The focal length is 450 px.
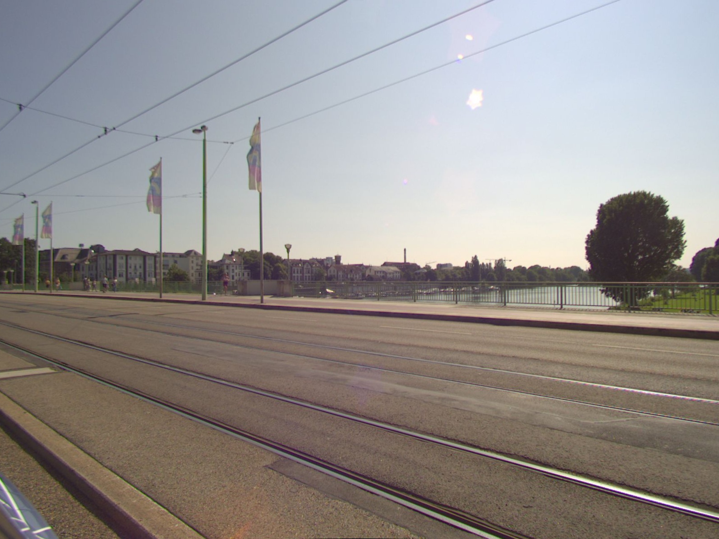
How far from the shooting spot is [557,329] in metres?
13.5

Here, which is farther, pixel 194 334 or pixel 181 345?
pixel 194 334

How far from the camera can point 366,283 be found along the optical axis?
83.8 feet

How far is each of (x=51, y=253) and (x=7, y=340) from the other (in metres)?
47.0

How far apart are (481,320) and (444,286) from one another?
7.05m

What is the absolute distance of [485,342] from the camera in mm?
10248

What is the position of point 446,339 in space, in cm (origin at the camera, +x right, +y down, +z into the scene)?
(209, 164, 1080)

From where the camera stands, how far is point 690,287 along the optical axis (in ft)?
51.4

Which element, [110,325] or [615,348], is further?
[110,325]

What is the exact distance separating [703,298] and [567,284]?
4.46 meters

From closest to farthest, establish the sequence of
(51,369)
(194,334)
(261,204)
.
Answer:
(51,369) < (194,334) < (261,204)

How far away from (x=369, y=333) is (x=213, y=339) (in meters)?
4.05

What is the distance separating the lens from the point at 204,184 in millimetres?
28410

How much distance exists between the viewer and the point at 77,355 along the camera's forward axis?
827 cm

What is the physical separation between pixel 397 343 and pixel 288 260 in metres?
20.9

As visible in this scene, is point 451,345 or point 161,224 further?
point 161,224

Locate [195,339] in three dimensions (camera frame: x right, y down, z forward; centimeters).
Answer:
(-381, 159, 1046)

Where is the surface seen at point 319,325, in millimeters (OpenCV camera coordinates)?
(-1262, 1746, 14292)

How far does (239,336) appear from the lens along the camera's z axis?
10879mm

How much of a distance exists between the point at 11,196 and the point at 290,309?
13896 mm

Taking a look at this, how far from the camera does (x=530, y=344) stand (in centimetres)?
981

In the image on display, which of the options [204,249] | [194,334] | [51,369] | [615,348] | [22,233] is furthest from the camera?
[22,233]

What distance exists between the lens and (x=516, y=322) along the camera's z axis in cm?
1436
